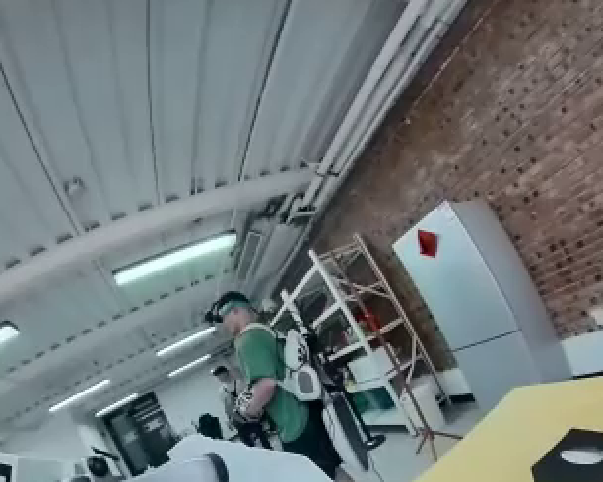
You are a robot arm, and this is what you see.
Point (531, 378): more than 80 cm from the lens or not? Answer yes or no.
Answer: yes
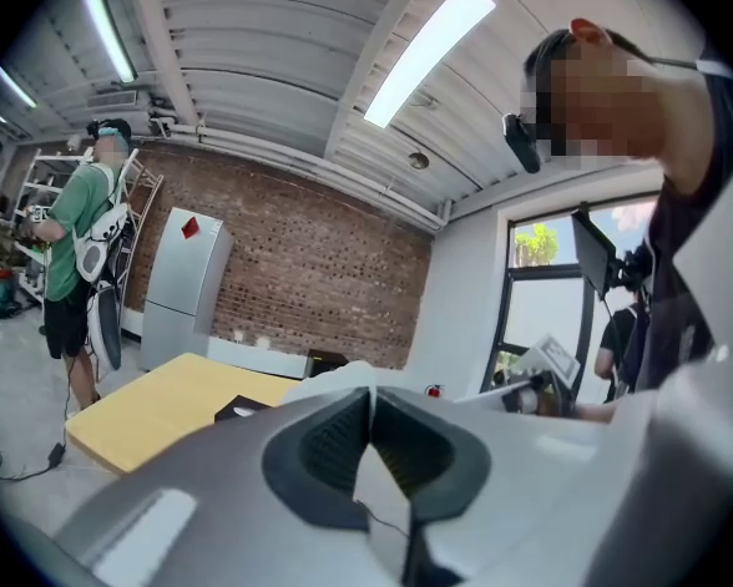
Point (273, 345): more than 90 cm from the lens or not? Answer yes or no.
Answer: yes
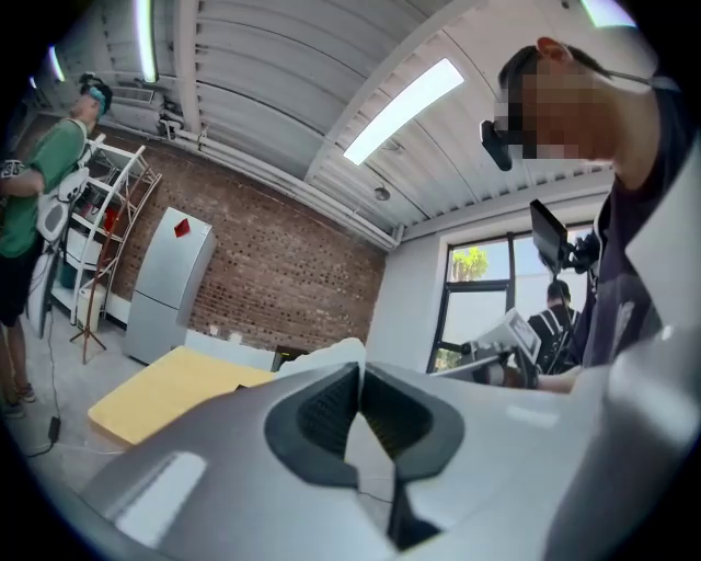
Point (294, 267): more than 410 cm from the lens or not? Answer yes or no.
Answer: no
